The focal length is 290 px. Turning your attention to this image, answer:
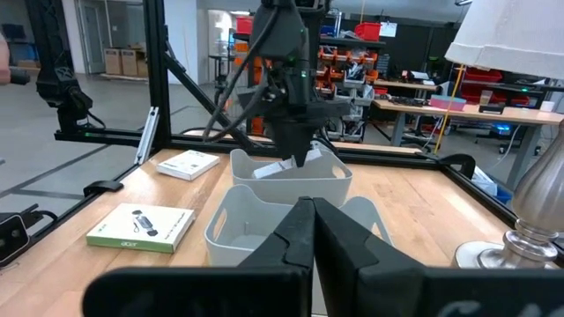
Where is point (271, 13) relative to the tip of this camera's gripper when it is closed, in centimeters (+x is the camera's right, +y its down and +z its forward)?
(-2.6, -20.2, 24.6)

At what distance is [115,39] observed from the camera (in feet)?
15.820

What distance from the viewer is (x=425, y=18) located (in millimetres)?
3736

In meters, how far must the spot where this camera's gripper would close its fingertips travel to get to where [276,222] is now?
0.312

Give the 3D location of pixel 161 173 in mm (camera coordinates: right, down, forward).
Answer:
(-255, 26, 595)

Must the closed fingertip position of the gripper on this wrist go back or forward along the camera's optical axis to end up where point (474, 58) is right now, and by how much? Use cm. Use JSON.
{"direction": "forward", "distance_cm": 12.7}

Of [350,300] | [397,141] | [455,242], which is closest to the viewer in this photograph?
[350,300]

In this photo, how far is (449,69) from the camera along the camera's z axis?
348.4 cm

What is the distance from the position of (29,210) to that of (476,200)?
30.07 inches

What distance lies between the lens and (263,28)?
358 millimetres

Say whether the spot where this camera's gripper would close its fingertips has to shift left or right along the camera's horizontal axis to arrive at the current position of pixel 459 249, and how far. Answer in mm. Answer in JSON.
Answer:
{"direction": "right", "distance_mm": 222}

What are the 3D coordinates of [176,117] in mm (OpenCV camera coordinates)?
(-1295, -521, 3447)

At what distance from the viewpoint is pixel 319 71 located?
86.76 inches

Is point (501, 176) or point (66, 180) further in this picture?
point (501, 176)

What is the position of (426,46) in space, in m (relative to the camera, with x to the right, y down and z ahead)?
(1.766, -1.421, 3.523)

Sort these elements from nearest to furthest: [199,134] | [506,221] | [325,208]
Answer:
[325,208]
[506,221]
[199,134]

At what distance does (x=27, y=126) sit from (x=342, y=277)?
451.1 centimetres

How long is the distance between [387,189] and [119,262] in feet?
1.636

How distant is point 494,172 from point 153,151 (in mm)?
3256

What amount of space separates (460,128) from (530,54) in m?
4.206

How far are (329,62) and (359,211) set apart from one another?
196.5 cm

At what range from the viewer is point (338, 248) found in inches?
2.65

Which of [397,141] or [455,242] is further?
[397,141]

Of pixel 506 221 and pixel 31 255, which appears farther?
pixel 506 221

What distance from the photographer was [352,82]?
2.121 meters

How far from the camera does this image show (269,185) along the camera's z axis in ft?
1.419

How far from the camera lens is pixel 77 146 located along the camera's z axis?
2.903 m
